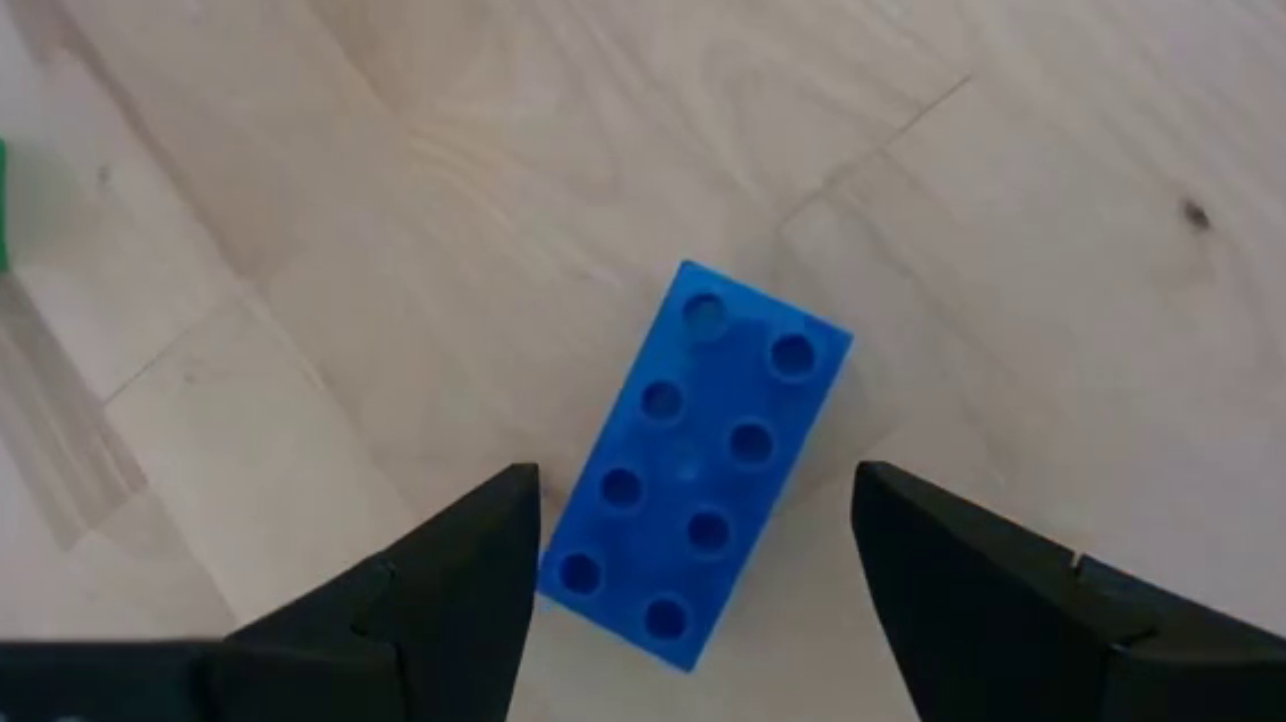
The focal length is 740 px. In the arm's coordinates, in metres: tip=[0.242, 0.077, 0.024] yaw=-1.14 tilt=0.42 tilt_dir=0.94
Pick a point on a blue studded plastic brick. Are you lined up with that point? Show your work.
Blue studded plastic brick: pixel (741, 357)
Where the gripper would land: (708, 474)
Offset right in the image ~ 0.006 m
Offset up in the image ~ 0.019 m
Image right, in the arm's axes = (cos(yaw), sin(yaw)) = (cos(-1.14), sin(-1.14)) = (0.418, -0.909)
Image up, in the arm's axes = (-sin(yaw), cos(yaw)) = (0.909, 0.418)
Move = offset right * image right + offset up * image up = 0.006 * (0.418, -0.909) + 0.019 * (0.909, 0.418) = (0.020, 0.002) m
Target = tip + move = (0.242, 0.077) + (0.020, 0.002) = (0.262, 0.079) m
Distance to move = sqrt(0.020**2 + 0.002**2) = 0.02010 m
Lined up (within 0.02 m)? 0.02010 >= 0.02, so no
